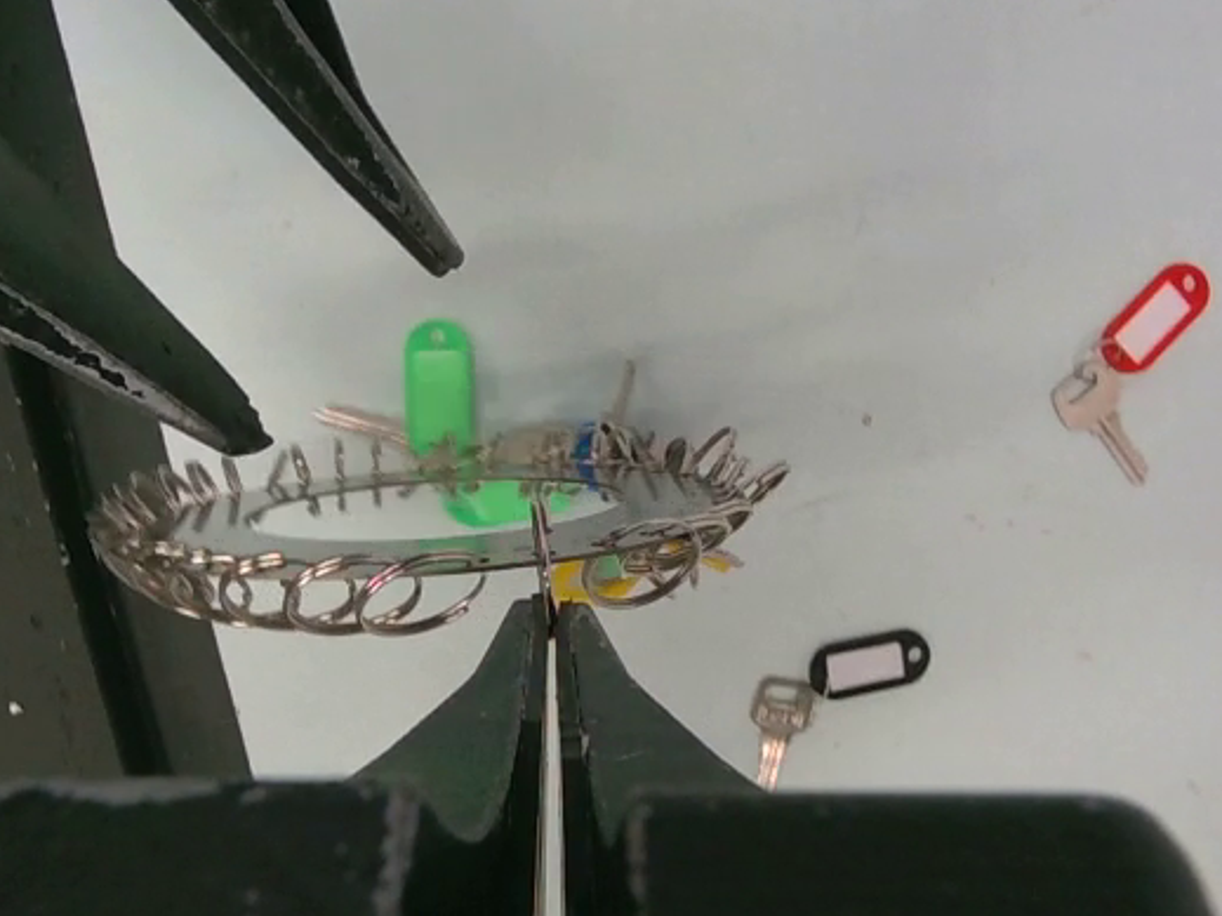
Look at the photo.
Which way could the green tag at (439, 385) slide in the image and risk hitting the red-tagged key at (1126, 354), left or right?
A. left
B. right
B
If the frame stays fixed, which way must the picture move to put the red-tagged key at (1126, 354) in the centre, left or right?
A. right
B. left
B
